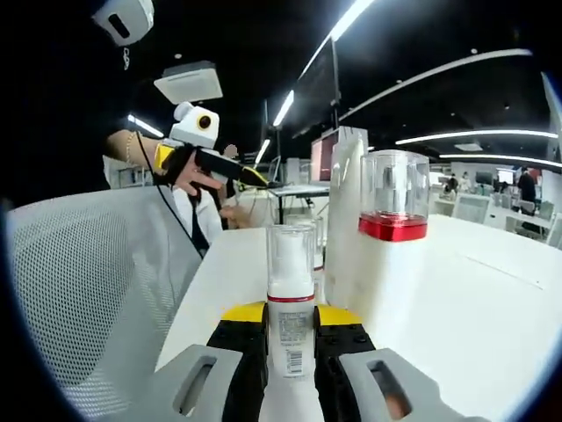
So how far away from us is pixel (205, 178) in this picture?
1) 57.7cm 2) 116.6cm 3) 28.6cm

3) 28.6cm

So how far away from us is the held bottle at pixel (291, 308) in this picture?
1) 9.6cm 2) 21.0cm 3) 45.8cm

1) 9.6cm

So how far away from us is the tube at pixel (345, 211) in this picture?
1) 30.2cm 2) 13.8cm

2) 13.8cm

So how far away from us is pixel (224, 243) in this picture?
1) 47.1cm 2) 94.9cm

1) 47.1cm

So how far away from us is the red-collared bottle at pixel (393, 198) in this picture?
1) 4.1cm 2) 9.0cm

2) 9.0cm

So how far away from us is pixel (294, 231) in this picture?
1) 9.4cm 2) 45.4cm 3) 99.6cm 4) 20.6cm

1) 9.4cm

